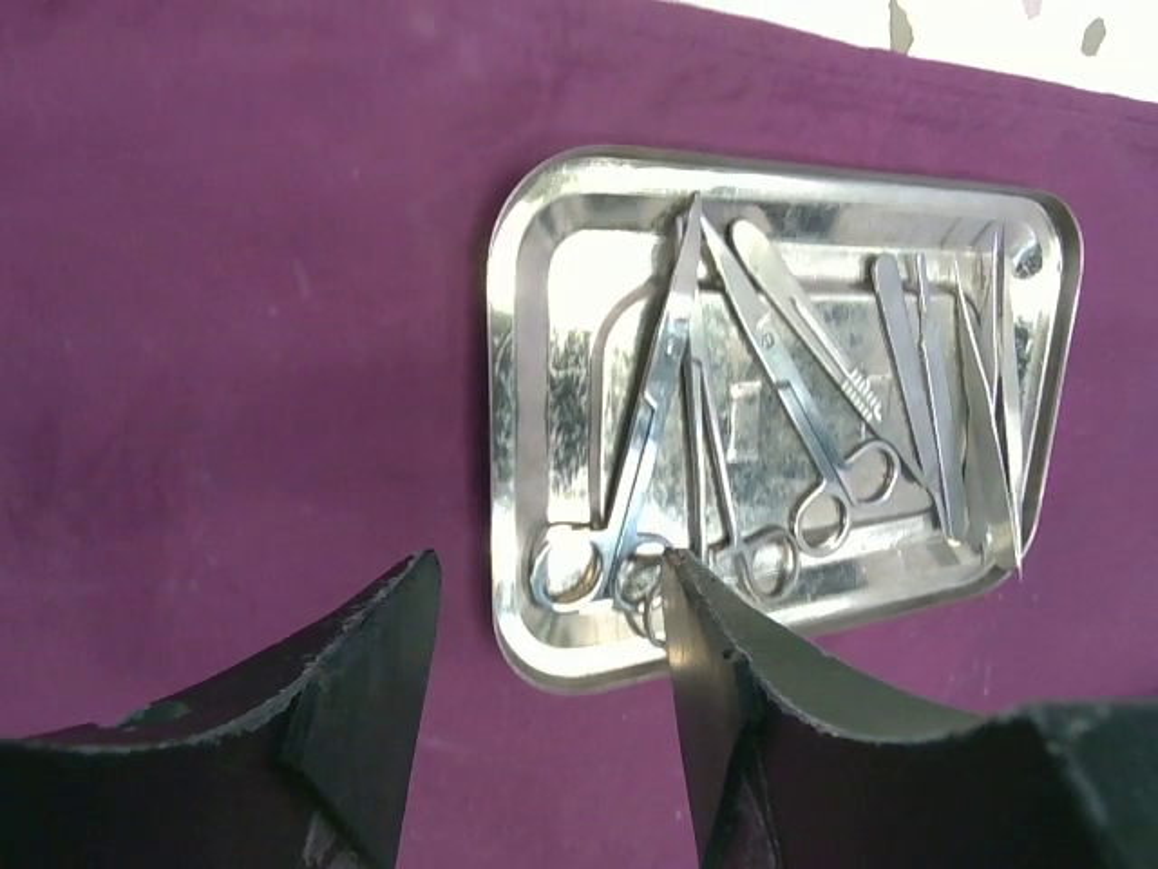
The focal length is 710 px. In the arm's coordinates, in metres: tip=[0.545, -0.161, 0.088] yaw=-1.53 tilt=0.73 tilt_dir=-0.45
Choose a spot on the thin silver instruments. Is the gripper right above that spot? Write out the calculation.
Thin silver instruments: at (797, 408)
Where the gripper would land: (473, 479)
Error right in the image: about 0.116 m
Error up in the image: about 0.015 m
Image right, in the arm's axes = (cos(yaw), sin(yaw)) = (cos(-1.53), sin(-1.53)) = (0.041, -0.999)
Image up, in the arm's axes = (-sin(yaw), cos(yaw)) = (0.999, 0.041)
Move = error right * image right + error up * image up = 0.116 * (0.041, -0.999) + 0.015 * (0.999, 0.041) = (0.020, -0.115) m
Goal = tip + move = (0.545, -0.161) + (0.020, -0.115) = (0.565, -0.276) m
Length of the move = sqrt(0.020^2 + (-0.115)^2) = 0.117 m
Lined up (within 0.02 m)? 0.117 >= 0.02, so no
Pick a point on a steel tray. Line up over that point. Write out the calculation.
Steel tray: at (511, 391)
Where the gripper would land: (473, 479)
Error right in the image: about 0.011 m
Error up in the image: about 0.026 m
Image right, in the arm's axes = (cos(yaw), sin(yaw)) = (cos(-1.53), sin(-1.53)) = (0.041, -0.999)
Image up, in the arm's axes = (-sin(yaw), cos(yaw)) = (0.999, 0.041)
Move = error right * image right + error up * image up = 0.011 * (0.041, -0.999) + 0.026 * (0.999, 0.041) = (0.026, -0.010) m
Goal = tip + move = (0.545, -0.161) + (0.026, -0.010) = (0.571, -0.171) m
Length of the move = sqrt(0.026^2 + (-0.010)^2) = 0.028 m
Already lined up (within 0.02 m)? 0.028 >= 0.02, so no
